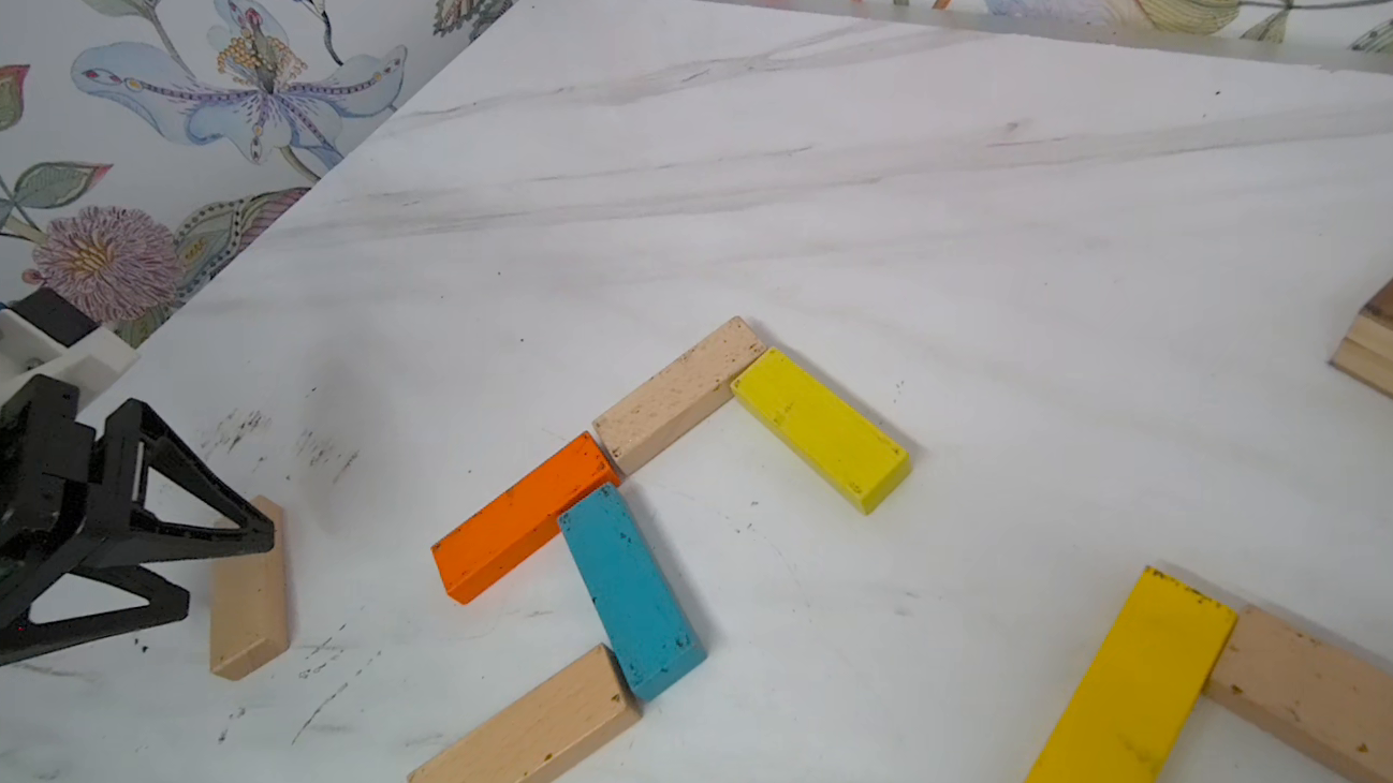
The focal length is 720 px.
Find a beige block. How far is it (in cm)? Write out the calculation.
Location: (665, 407)
Endpoints: (606, 452), (757, 337)
Size in the image = √((757 - 606)² + (452 - 337)²) = 190 px
True size ≈ 8.8 cm
Depth = focal length · true size / size in the image = 720 · 8.8 / 190 = 33.3 cm
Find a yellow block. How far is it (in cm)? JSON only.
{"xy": [1095, 773], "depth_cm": 22.2}
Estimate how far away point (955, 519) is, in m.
0.293
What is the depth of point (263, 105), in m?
0.592
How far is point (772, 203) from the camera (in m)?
0.425
